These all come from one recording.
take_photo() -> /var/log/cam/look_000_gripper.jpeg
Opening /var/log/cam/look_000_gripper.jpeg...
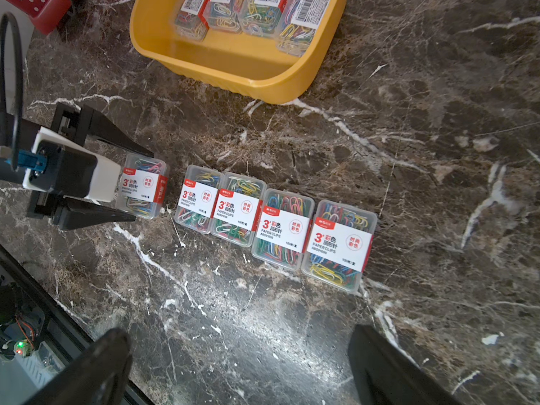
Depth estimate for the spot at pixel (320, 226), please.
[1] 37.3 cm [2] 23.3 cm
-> 2
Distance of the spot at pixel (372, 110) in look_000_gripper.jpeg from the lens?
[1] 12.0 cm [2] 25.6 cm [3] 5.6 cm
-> 2
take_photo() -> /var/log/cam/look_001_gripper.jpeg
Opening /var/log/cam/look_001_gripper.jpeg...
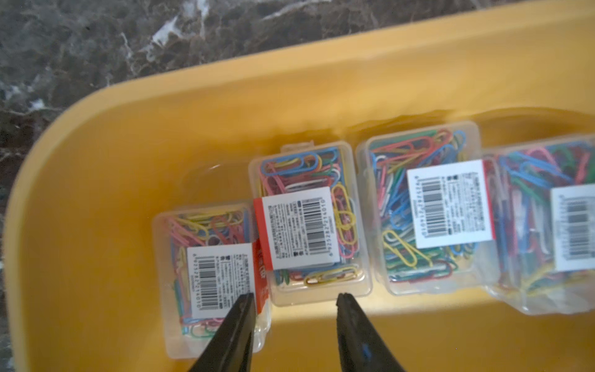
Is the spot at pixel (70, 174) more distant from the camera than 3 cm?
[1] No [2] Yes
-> 2
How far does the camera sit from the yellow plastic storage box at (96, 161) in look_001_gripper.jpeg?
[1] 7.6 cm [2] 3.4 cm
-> 1
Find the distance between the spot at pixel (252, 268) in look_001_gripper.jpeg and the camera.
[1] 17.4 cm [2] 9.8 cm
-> 2
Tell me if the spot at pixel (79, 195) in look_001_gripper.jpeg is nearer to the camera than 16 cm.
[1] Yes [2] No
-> 1
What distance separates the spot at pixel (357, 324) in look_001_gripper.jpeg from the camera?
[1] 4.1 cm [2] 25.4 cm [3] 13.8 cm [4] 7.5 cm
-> 4
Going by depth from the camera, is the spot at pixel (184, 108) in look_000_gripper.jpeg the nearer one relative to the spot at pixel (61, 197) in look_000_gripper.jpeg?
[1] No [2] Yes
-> 1
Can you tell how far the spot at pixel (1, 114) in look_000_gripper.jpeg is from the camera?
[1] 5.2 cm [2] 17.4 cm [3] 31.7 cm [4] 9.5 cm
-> 2
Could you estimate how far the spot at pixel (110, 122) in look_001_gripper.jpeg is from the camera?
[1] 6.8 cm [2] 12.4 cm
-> 1
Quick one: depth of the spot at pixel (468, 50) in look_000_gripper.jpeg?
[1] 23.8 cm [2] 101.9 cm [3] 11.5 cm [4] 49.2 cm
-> 1
